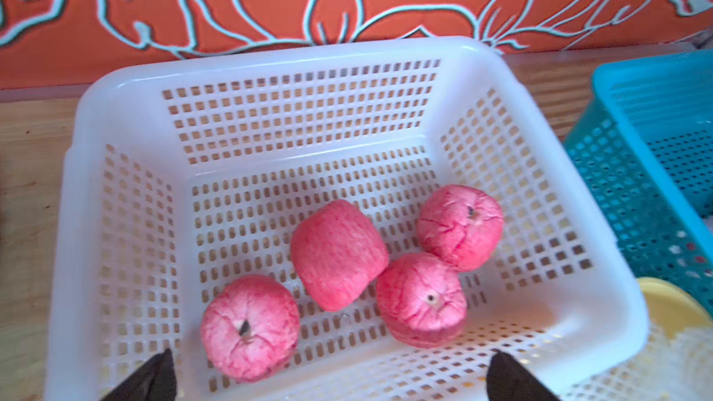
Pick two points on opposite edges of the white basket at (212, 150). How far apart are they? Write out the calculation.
Real size ≈ 35.8 cm
Edges: (53, 286), (613, 237)
Size in pixels = sqrt((613 - 53)^2 + (286 - 237)^2) = 562 px
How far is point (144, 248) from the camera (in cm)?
23.5
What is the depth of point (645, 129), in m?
0.417
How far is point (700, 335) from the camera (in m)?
0.234
